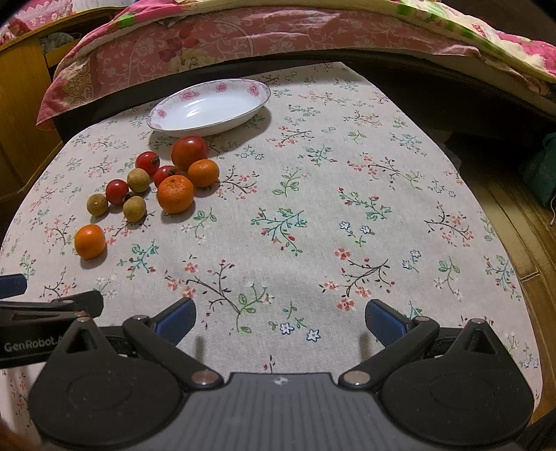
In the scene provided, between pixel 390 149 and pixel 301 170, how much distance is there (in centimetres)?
11.9

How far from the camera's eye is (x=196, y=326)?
169 mm

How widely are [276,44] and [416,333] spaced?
0.485 m

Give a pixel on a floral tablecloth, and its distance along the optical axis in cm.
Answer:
[312, 226], 21.7 cm

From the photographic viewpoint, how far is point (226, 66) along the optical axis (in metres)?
0.387

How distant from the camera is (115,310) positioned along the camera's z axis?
0.172 meters

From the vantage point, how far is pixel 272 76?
0.410 m

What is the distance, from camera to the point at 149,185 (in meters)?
0.263

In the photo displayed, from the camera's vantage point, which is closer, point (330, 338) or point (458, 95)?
point (330, 338)

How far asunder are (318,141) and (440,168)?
0.153 m

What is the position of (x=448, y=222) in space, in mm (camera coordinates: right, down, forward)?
(162, -18, 212)

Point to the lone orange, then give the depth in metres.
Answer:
[89,241], 0.188 metres

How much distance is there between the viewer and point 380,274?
0.187 metres

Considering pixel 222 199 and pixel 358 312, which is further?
pixel 222 199

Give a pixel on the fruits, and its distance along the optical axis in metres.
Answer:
(175, 194), 0.215 metres

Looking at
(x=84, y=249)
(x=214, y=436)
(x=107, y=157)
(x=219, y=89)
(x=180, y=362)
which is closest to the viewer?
(x=214, y=436)

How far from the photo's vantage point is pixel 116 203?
9.33 inches

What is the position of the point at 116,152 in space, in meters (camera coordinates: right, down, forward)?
(-0.244, -0.133, 0.315)

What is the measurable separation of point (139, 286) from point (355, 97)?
412 millimetres

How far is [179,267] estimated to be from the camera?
19.5cm
